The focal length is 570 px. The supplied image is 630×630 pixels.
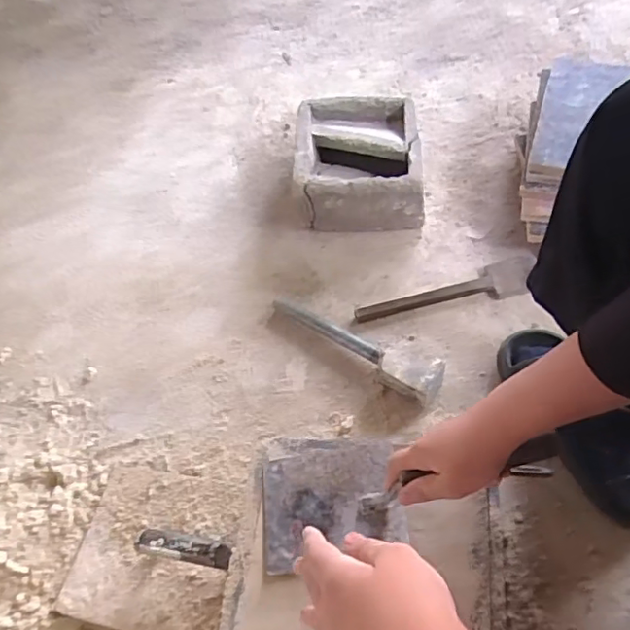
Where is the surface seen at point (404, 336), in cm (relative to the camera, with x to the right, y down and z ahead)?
(13.0, 2.8, 79.3)

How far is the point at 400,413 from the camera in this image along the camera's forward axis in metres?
0.734

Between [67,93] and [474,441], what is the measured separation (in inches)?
42.23

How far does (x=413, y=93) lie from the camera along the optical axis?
3.480 ft

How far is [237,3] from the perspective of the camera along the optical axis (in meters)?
1.273

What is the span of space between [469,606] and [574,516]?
0.213 meters

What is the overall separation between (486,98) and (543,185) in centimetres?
34.7

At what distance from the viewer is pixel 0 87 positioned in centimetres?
119.6

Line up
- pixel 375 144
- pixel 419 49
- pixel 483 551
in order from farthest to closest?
pixel 419 49
pixel 375 144
pixel 483 551

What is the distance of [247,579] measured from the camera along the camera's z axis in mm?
542

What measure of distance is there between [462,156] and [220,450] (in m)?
0.616

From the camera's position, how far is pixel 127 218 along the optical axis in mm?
947

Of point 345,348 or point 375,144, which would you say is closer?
point 345,348

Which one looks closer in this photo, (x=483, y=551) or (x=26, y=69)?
(x=483, y=551)

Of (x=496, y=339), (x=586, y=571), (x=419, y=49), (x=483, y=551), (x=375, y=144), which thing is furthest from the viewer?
(x=419, y=49)

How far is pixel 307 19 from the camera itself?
1211mm

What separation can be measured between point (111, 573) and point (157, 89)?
83.5cm

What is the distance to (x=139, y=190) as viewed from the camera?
0.977 metres

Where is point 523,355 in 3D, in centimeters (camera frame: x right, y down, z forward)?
(27.2, 5.0, 71.7)

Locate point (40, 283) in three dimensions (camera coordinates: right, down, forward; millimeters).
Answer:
(-403, -51, 907)

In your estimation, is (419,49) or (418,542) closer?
(418,542)

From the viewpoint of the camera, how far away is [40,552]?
2.325ft

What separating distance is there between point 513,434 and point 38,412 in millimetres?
644
